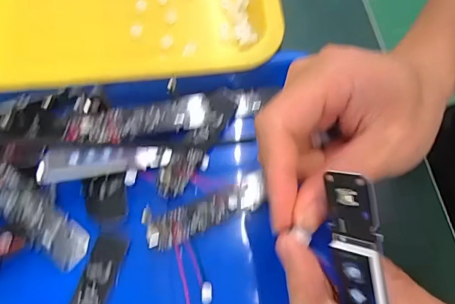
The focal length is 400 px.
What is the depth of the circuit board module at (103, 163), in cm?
24.8
